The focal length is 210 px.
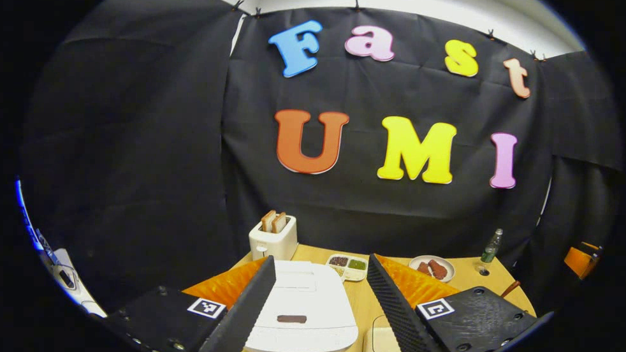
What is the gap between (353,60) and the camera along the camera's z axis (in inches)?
28.44

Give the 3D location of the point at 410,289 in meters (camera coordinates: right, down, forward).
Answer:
(0.052, 0.072, 0.086)

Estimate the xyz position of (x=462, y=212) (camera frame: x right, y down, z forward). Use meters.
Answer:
(0.653, 0.190, 0.708)

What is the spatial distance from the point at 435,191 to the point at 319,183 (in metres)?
0.50

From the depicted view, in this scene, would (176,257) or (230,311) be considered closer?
(230,311)

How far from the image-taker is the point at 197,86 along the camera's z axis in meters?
0.65

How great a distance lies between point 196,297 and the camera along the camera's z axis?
0.07m

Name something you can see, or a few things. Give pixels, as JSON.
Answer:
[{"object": "closed rice cooker", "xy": [303, 315]}]

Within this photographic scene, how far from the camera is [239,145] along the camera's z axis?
84.1cm

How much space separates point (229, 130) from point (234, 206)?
0.40 metres

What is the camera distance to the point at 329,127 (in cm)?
80.0

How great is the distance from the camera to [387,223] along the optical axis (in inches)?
31.11

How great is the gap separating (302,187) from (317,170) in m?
0.10

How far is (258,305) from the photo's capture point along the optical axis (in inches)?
3.84

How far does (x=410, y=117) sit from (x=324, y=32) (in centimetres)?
59.2

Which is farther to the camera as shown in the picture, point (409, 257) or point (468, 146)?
point (409, 257)

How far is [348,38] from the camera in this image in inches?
27.49

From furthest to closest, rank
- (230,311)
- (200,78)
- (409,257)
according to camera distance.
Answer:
(409,257)
(200,78)
(230,311)
